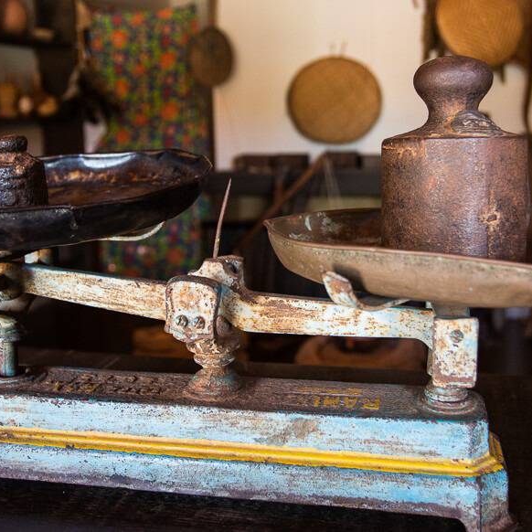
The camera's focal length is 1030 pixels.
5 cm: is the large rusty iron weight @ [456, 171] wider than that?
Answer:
yes
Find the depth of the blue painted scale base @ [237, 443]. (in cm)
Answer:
76.3 cm
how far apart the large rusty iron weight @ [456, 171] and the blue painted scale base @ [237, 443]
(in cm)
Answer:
25.7 cm
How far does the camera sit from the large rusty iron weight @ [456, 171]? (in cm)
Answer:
69.6 cm
